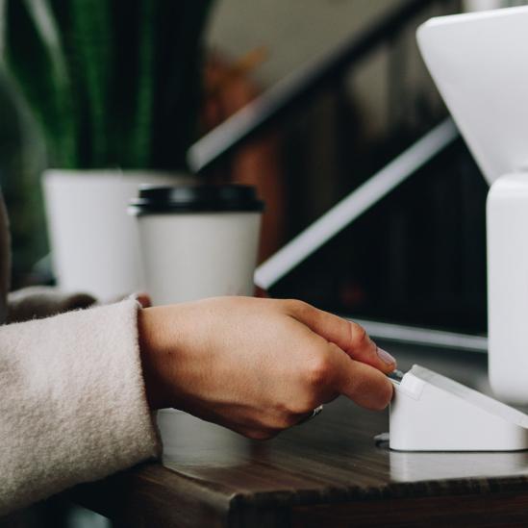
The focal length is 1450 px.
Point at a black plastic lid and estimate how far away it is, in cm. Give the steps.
Position in the image: (196, 199)
Endpoints: (132, 200), (261, 200)
Span in pixels = 261 - 132 = 129 px
Physical span: about 8.9 cm
Distance = focal length * physical span / span in pixels = 1450 * 8.9 / 129 = 100.0 cm
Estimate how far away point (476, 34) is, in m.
0.826
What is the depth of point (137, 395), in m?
0.742
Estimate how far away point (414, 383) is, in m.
0.775
